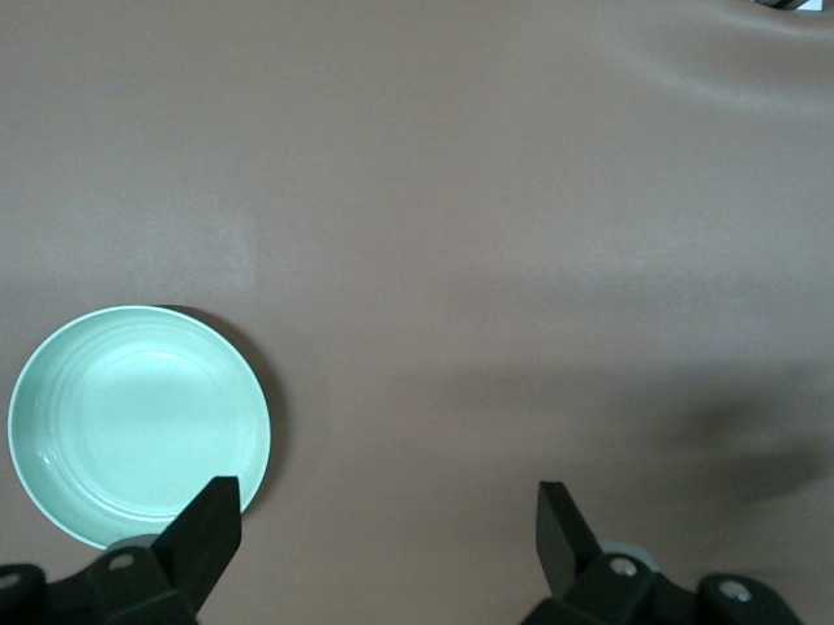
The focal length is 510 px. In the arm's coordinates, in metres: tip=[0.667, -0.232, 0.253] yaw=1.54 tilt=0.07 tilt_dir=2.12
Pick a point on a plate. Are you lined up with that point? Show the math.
Plate: pixel (137, 404)
Going straight down, the gripper lands at: (391, 378)
Offset right in the image: about -0.206 m
Offset up in the image: about -0.015 m
Image right, in the arm's axes = (cos(yaw), sin(yaw)) = (cos(1.54), sin(1.54)) = (0.031, 1.000)
Image up, in the arm's axes = (-sin(yaw), cos(yaw)) = (-1.000, 0.031)
Move = offset right * image right + offset up * image up = -0.206 * (0.031, 1.000) + (-0.015) * (-1.000, 0.031) = (0.009, -0.206) m
Goal = tip + move = (0.667, -0.232) + (0.009, -0.206) = (0.676, -0.438) m
Distance to move = sqrt(0.009^2 + (-0.206)^2) = 0.206 m
Lined up (within 0.02 m)? 0.206 >= 0.02, so no
